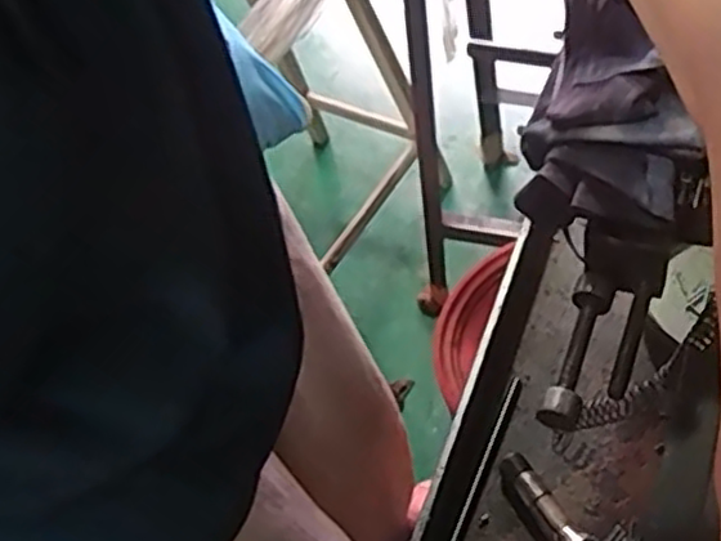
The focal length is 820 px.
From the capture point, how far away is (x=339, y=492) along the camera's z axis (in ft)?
2.565

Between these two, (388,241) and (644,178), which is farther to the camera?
(388,241)

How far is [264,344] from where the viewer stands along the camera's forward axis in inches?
17.48

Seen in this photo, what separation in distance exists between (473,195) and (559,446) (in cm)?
113.6

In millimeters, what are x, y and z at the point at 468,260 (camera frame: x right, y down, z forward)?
(182, -16, 1406)

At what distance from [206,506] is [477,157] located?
3.881 ft

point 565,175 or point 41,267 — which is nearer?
point 41,267

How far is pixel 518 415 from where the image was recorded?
0.509 m

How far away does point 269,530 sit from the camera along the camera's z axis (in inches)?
21.99

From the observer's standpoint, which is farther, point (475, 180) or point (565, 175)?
point (475, 180)

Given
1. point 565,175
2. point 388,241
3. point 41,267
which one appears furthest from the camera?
point 388,241

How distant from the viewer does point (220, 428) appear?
464mm

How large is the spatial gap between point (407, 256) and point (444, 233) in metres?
0.207

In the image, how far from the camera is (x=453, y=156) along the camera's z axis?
5.241 ft

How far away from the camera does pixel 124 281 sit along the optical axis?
0.335 m

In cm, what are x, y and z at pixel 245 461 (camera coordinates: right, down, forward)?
(-6.5, 11.2, 49.2)

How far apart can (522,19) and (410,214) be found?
0.399 m

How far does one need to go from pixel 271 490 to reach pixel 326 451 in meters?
0.168

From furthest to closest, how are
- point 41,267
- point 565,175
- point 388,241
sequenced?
1. point 388,241
2. point 565,175
3. point 41,267

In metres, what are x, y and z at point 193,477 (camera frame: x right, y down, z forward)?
(-0.089, 0.114, 0.468)

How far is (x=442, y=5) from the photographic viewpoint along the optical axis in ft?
3.668

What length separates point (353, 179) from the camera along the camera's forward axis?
1632 mm

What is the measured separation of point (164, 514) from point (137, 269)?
0.193 metres
